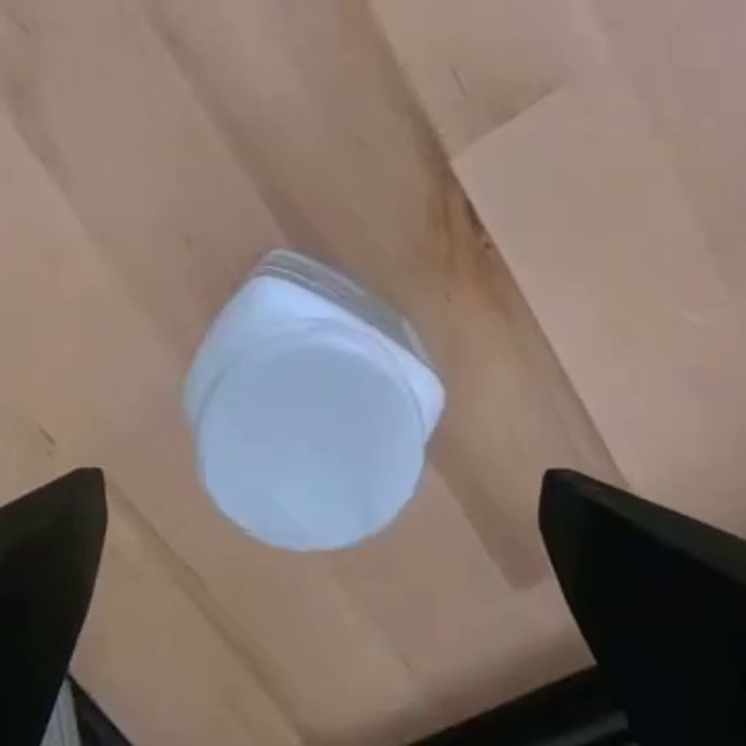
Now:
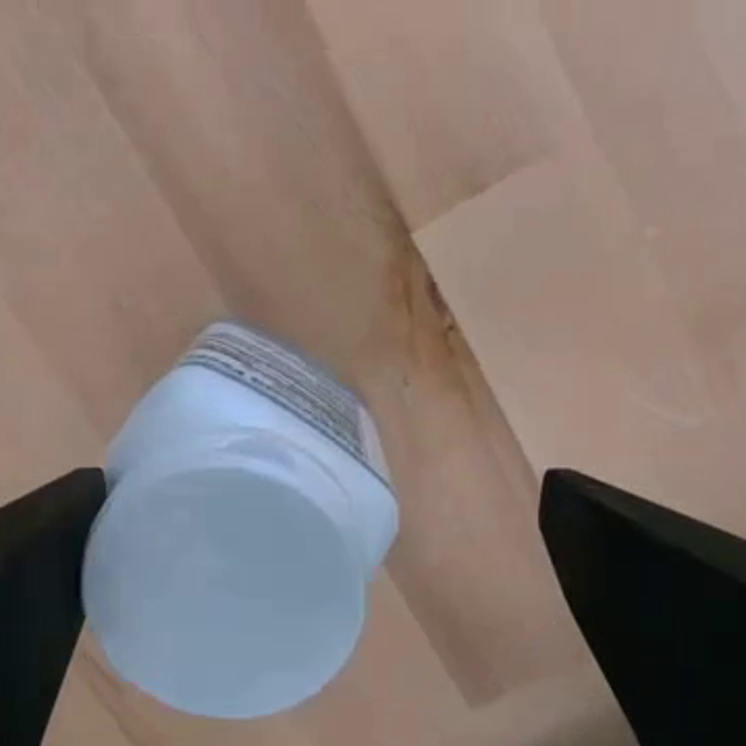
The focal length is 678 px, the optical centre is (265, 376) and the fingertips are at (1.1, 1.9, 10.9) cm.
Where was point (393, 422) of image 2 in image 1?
[437, 334]
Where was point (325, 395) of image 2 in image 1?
[374, 307]
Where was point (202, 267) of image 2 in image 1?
[261, 203]
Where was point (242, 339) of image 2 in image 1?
[298, 261]
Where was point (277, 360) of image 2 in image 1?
[330, 278]
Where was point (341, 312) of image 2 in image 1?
[387, 237]
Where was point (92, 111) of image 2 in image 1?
[160, 65]
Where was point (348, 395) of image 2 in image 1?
[395, 310]
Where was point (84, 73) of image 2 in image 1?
[153, 30]
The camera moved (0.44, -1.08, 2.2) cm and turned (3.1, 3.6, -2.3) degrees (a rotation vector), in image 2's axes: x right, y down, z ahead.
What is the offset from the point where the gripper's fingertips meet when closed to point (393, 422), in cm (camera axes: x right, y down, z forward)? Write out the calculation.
In image 1: (437, 334)
Lens distortion: small
With the camera's turn undone = (437, 334) rotated by (-3.1, -3.6, 2.3) degrees = (393, 377)
Parallax in y = 377 - 422 = -45 px
Pixels from centre = 377 - 376 = 1 px
Depth = (focal length * move down - pixels from centre * move ahead) / parallax = (678 * (-1.08) - 1 * 2.2) / (-45) = (-732.24 - 2.2) / (-45) = -734.44 / (-45) = 16.3 cm
Right of the camera = (x - centre x) * depth / focal length = (393 - 265) * 16.3 / 678 = 3.1 cm
Down from the camera = (y - centre y) * depth / focal length = (422 - 376) * 16.3 / 678 = 1.1 cm
From the fingertips = (right, down, depth) - fingertips = (3.1, 1.1, 16.3) - (1.1, 1.9, 10.9) = (2.0, -0.8, 5.4) cm
If I closed now, would that point be between the fingertips? no
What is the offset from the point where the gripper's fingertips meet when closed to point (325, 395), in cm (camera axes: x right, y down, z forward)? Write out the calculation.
In image 1: (374, 307)
Lens distortion: small
With the camera's turn undone = (374, 307) rotated by (-3.1, -3.6, 2.3) degrees = (332, 348)
Parallax in y = 348 - 395 = -47 px
Pixels from centre = 348 - 376 = -28 px
Depth = (focal length * move down - pixels from centre * move ahead) / parallax = (678 * (-1.08) - (-28) * 2.2) / (-47) = (-732.24 - (-61.6)) / (-47) = -670.64 / (-47) = 14.3 cm
Right of the camera = (x - centre x) * depth / focal length = (325 - 265) * 14.3 / 678 = 1.3 cm
Down from the camera = (y - centre y) * depth / focal length = (395 - 376) * 14.3 / 678 = 0.4 cm
From the fingertips = (right, down, depth) - fingertips = (1.3, 0.4, 14.3) - (1.1, 1.9, 10.9) = (0.2, -1.5, 3.4) cm
If I closed now, would that point be between the fingertips? no
